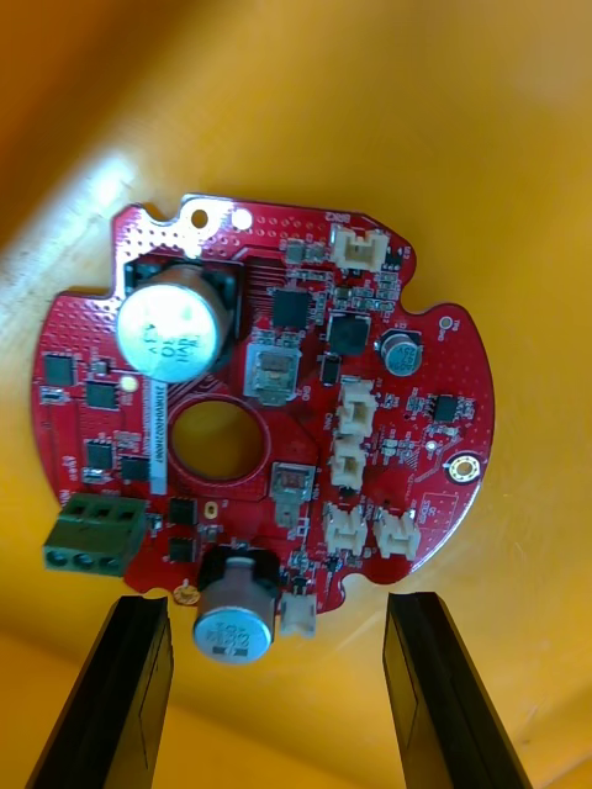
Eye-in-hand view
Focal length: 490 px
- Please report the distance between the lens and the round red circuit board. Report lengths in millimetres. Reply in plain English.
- The distance between the lens and the round red circuit board is 91 mm.
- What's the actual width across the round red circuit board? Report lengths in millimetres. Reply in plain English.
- To grasp the round red circuit board, the gripper must open about 91 mm.
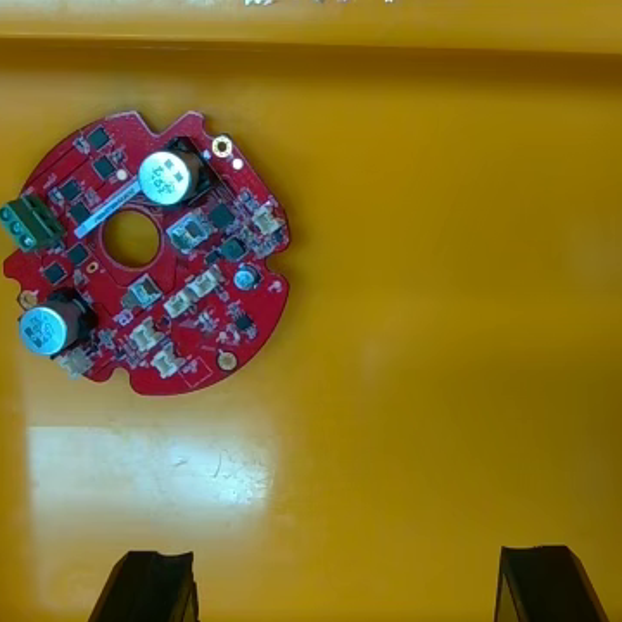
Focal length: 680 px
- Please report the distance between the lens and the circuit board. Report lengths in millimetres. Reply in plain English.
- The distance between the lens and the circuit board is 218 mm.
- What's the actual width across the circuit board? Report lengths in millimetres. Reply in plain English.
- To grasp the circuit board, the gripper must open about 85 mm.
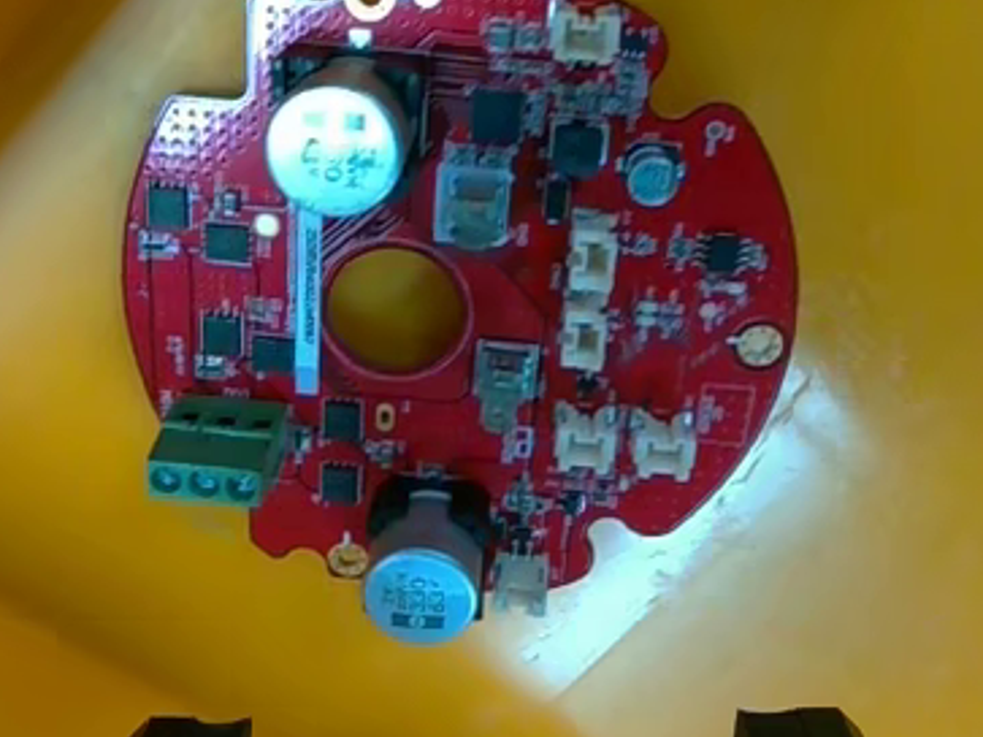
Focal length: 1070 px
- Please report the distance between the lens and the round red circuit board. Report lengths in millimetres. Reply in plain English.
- The distance between the lens and the round red circuit board is 140 mm.
